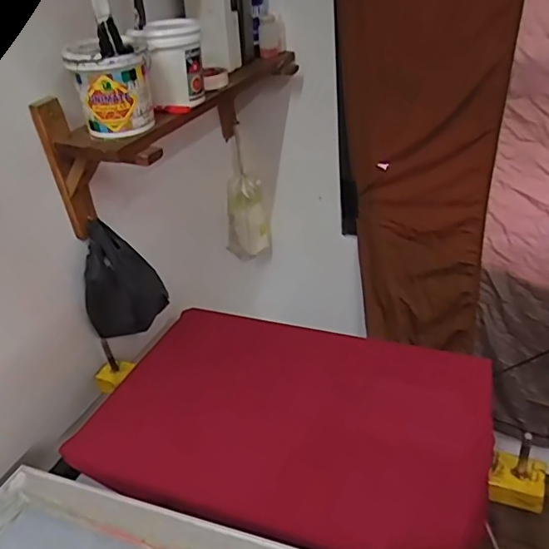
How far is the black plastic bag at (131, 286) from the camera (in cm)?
102.4
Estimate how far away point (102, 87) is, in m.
0.757
